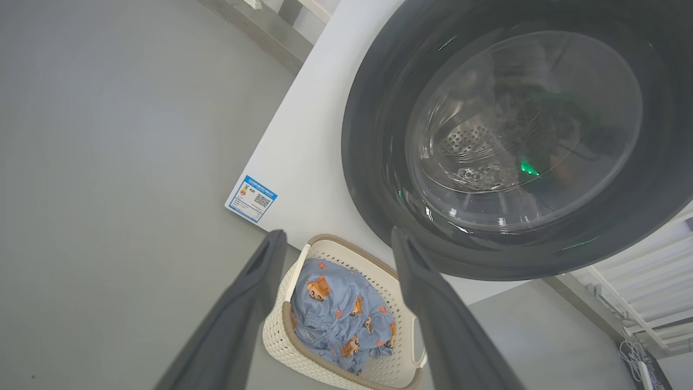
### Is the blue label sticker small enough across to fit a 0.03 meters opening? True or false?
False

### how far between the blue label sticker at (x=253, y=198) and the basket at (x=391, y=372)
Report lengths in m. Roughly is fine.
0.41 meters

